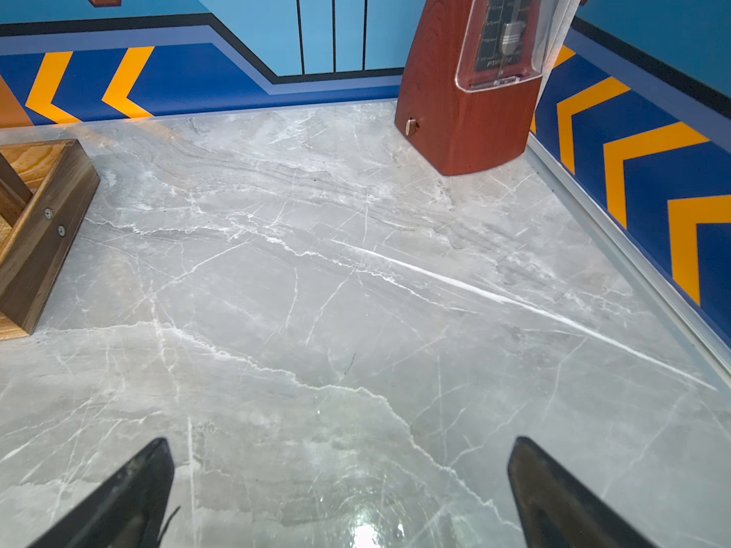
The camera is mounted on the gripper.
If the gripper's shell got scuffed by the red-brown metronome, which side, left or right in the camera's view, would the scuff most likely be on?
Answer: Right.
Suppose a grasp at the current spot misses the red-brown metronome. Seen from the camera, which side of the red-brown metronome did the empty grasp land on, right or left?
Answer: Left.
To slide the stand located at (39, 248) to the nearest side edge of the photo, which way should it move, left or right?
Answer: Left.
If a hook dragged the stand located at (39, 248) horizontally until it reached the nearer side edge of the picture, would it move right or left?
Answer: Left.
